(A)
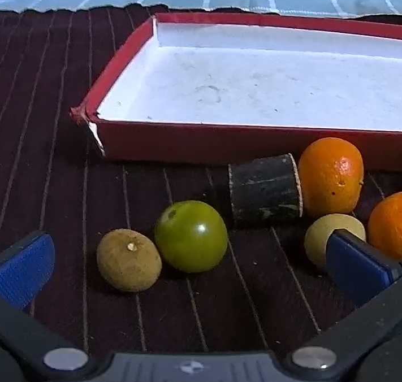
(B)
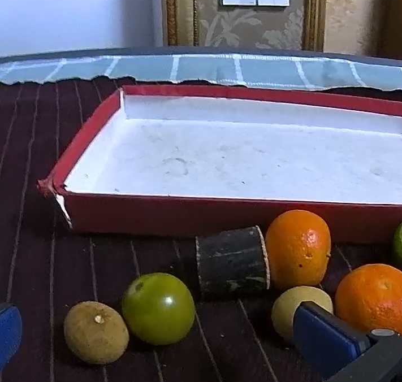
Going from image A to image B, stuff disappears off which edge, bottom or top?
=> bottom
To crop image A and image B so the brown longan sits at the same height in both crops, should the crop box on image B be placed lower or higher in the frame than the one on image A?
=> lower
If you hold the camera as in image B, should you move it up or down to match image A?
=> down
